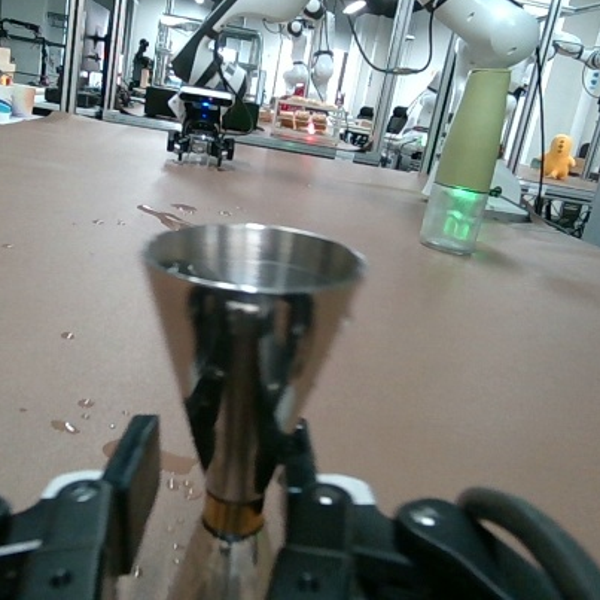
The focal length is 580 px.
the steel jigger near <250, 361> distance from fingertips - 6.6 centimetres.
